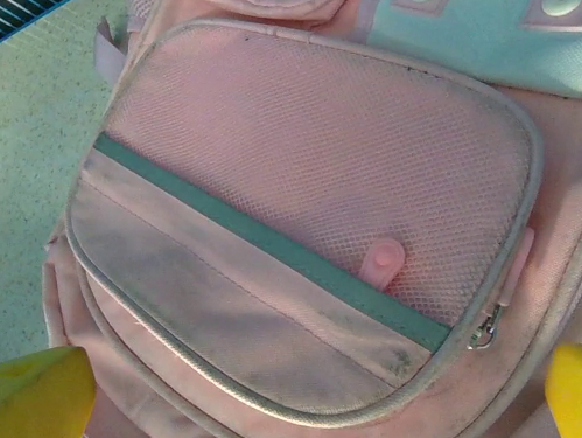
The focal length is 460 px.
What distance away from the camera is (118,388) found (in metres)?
0.236

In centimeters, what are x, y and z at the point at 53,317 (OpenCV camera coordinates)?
(-12.8, 5.3, 25.3)

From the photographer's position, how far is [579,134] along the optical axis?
0.512 feet

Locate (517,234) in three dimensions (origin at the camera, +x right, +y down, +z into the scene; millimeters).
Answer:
(76, 5, 150)

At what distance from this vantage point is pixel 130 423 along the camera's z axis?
0.766ft

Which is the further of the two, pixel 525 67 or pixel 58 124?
pixel 58 124

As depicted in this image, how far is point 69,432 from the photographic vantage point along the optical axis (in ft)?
0.296

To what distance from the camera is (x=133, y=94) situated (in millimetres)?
251

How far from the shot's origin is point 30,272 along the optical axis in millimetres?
390

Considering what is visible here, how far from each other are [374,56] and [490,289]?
107 millimetres

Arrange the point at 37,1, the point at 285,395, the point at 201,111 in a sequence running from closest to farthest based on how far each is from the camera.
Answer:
1. the point at 285,395
2. the point at 201,111
3. the point at 37,1

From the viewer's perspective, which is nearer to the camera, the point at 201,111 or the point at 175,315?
the point at 175,315

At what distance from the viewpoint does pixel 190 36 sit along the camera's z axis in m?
0.243

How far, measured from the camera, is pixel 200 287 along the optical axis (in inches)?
7.69

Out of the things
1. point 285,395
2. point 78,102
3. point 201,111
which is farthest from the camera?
point 78,102

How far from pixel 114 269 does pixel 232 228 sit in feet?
0.202

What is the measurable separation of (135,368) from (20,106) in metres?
0.355

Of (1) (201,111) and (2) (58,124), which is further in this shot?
(2) (58,124)

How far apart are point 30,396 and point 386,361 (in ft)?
0.352

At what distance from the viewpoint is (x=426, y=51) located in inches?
7.45

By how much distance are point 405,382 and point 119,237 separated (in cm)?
14.7

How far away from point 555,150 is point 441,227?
50 mm

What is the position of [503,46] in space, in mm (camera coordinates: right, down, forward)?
(83, -67, 171)
